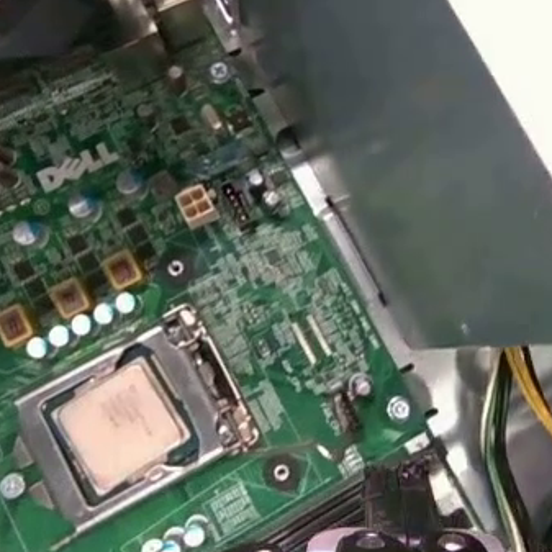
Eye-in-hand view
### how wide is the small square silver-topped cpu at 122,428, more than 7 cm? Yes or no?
No.

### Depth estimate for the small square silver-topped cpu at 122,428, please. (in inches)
7.9 in.

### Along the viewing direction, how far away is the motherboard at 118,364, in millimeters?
204 mm.

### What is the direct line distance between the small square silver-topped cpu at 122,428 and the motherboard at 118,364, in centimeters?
2.0 cm.

